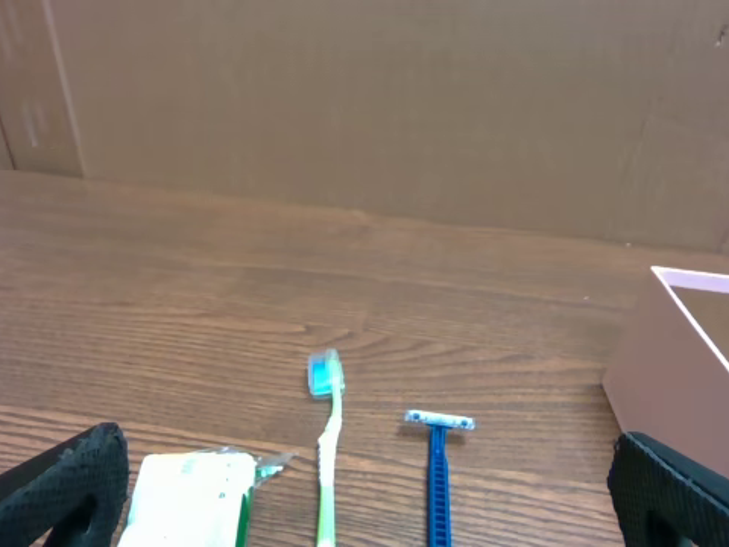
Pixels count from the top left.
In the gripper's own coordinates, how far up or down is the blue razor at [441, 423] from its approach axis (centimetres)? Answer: The up/down offset of the blue razor at [441, 423] from the tool axis, in gripper coordinates, is 14.8 centimetres down.
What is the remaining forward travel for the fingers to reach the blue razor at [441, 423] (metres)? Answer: Around 0.168 metres forward.
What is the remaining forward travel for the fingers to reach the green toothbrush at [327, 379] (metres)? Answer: Around 0.204 metres forward.
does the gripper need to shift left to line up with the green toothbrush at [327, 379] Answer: yes
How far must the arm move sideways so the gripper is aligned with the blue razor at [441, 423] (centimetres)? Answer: Probably 4.3 centimetres to the right.
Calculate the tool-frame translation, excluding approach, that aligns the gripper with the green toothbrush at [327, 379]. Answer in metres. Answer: It's 0.032 metres to the left and 0.142 metres down.
